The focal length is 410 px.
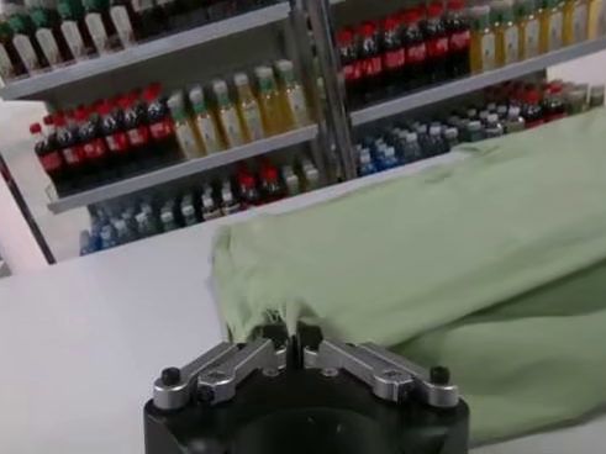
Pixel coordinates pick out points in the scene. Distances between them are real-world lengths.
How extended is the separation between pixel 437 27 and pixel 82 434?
4.541 ft

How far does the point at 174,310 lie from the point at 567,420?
11.34 inches

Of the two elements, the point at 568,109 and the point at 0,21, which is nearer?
the point at 0,21

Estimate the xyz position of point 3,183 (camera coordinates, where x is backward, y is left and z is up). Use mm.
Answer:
(-1786, 1411, 207)

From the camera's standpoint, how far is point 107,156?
1.207 meters

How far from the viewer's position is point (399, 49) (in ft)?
4.188

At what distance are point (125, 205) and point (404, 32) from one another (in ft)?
3.649

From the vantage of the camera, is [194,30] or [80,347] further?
[194,30]

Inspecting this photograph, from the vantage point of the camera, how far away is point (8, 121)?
1.532m

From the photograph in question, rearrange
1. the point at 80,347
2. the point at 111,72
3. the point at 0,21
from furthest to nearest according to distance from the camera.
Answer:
the point at 111,72 > the point at 0,21 > the point at 80,347

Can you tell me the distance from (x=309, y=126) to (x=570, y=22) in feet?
2.838

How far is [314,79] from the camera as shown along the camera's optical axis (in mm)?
1188

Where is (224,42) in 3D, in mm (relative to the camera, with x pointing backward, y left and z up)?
(-1410, 280, 648)

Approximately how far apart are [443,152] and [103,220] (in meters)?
1.222

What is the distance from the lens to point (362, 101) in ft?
4.310

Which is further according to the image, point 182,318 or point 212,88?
point 212,88

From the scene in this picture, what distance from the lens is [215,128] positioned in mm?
1248

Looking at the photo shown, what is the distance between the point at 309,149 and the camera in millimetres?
1493

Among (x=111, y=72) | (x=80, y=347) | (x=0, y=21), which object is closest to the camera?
(x=80, y=347)

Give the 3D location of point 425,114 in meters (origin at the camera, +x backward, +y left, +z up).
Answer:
(-1.573, -0.457, 0.426)

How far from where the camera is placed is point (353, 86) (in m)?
1.299

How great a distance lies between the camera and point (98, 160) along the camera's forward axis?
1204 millimetres

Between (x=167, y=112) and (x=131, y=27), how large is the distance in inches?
9.89
